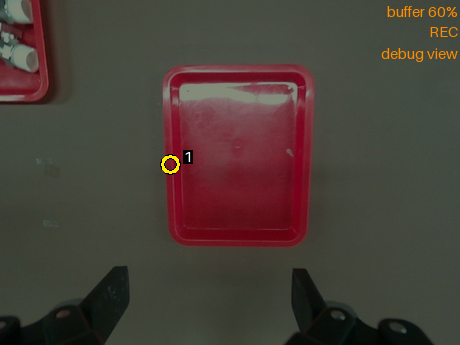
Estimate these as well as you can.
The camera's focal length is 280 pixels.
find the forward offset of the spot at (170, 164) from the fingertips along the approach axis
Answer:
35.7 centimetres
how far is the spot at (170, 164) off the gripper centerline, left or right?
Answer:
Left: 9.9 centimetres
